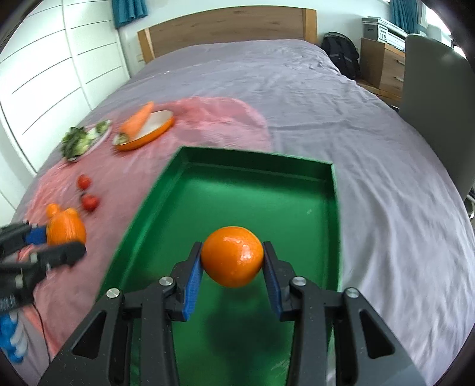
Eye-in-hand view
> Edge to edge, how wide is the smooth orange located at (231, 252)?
Approximately 4 cm.
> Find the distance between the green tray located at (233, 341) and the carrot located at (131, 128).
Approximately 45 cm.
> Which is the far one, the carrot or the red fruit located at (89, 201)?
The carrot.
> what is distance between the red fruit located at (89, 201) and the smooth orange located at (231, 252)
Approximately 29 cm.
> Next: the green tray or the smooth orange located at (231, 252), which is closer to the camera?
The smooth orange.
